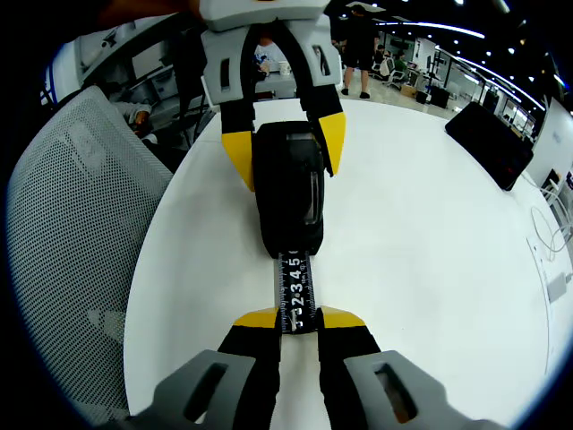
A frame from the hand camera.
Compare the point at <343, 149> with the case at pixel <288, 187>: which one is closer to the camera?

the case at pixel <288, 187>

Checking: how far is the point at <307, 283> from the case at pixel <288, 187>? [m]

0.067 meters

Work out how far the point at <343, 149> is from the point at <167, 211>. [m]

0.239 meters

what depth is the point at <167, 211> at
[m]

0.185 meters

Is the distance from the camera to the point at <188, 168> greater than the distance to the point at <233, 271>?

yes

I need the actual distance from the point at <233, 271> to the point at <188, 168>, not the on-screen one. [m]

0.177 meters

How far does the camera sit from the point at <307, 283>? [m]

0.127 meters

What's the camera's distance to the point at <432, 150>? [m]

0.259 meters

